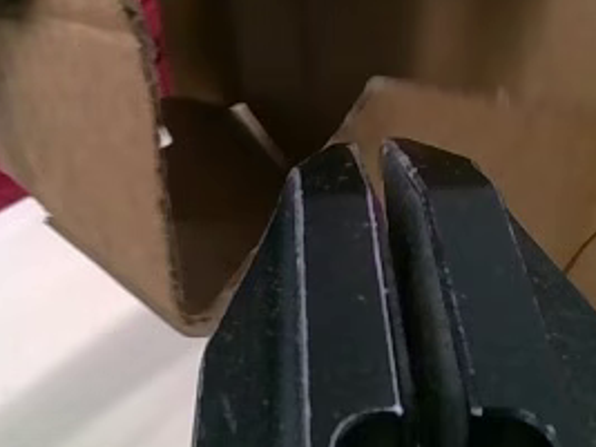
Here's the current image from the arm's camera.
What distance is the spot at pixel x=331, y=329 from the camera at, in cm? 6.6
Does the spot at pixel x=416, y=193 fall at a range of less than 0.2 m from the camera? yes
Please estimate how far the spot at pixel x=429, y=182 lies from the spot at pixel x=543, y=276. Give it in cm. 1.4
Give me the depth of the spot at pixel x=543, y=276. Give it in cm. 7.0
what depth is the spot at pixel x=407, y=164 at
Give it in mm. 84
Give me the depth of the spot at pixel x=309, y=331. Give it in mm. 65
